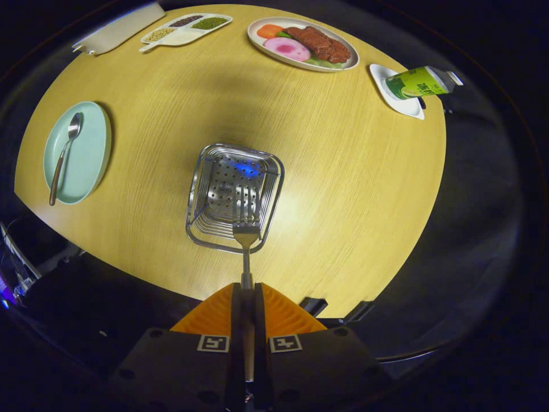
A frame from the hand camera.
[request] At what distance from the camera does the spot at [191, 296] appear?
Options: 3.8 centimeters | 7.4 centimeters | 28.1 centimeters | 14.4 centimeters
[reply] 28.1 centimeters
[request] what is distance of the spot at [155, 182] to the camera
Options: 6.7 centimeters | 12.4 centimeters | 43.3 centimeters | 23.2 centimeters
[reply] 23.2 centimeters
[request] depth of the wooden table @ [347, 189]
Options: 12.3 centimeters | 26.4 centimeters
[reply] 26.4 centimeters
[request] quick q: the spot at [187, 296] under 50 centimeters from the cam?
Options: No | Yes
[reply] Yes
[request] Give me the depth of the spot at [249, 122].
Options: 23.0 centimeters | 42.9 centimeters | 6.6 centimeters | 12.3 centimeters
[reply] 23.0 centimeters
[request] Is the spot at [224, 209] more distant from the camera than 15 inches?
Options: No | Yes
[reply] No
